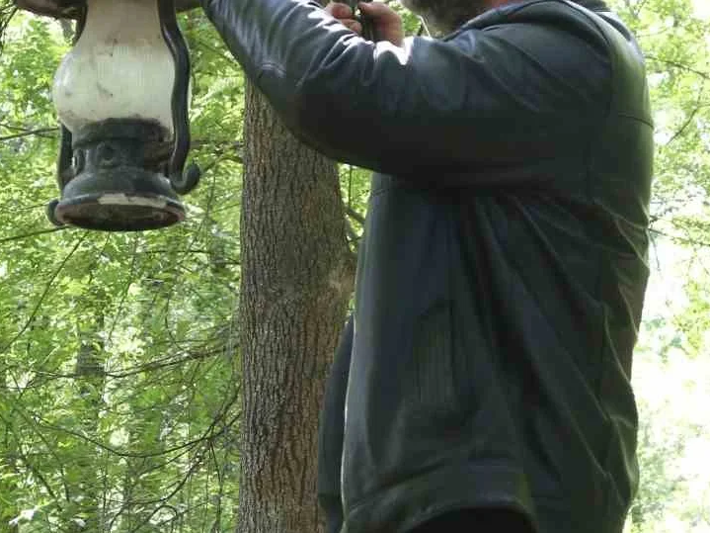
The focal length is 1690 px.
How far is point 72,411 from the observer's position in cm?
718

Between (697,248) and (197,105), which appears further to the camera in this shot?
(697,248)

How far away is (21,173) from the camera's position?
7.18 meters

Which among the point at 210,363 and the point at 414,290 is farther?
the point at 210,363

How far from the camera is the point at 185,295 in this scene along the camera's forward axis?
713 centimetres

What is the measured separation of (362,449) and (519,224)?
283 mm

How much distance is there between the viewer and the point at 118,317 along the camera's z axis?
8114 mm

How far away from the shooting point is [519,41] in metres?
1.78

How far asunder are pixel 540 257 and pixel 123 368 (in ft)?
21.3

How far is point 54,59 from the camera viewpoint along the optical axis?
8.47m

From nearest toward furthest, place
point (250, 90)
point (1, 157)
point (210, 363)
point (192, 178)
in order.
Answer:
1. point (192, 178)
2. point (250, 90)
3. point (210, 363)
4. point (1, 157)

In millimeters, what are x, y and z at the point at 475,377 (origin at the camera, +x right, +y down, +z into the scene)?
(121, 110, 1701)

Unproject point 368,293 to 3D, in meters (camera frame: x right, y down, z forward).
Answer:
(0.01, 0.03, 1.76)

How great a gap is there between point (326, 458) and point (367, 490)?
21cm

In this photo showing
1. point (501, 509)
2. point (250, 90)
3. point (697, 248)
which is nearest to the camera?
point (501, 509)

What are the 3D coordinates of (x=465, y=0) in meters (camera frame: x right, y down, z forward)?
(0.13, -0.32, 1.99)

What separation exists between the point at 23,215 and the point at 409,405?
17.6 ft

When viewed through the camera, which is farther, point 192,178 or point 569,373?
point 192,178

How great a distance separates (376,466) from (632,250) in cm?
38

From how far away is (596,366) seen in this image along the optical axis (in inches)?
69.8

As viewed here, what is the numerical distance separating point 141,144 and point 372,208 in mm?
332

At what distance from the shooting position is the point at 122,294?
7070 millimetres

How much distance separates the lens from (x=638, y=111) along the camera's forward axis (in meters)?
1.87
